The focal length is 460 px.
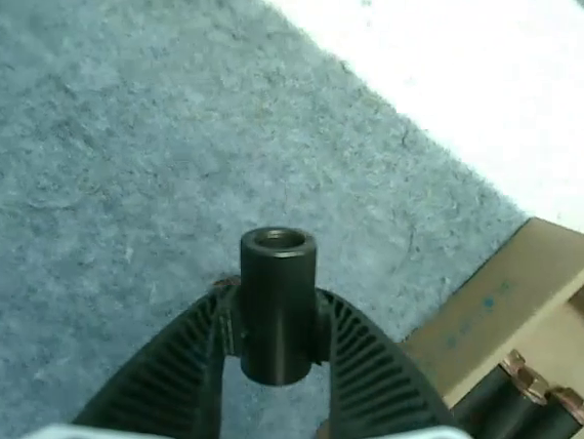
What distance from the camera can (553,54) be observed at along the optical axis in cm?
20.4

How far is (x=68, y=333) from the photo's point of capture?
219 mm

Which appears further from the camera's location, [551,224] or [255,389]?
[255,389]

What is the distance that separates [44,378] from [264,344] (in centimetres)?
16.6

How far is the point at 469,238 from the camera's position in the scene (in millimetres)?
217

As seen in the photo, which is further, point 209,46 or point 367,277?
point 367,277

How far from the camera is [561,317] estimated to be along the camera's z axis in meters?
0.224

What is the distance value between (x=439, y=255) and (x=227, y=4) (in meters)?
0.147

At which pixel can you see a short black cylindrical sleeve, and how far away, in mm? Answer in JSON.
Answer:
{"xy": [278, 314], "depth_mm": 106}

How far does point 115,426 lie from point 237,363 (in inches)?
6.07

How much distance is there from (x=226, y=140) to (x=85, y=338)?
0.114m

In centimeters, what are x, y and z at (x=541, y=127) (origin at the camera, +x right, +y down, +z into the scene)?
(11.4, -4.2, 20.9)

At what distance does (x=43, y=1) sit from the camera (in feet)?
0.633

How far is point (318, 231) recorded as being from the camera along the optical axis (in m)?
0.214

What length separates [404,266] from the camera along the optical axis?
21.8 centimetres

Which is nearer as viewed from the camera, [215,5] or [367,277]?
[215,5]

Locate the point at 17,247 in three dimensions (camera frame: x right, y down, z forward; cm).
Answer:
(-12.3, 1.3, 21.1)

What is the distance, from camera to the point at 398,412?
81 mm
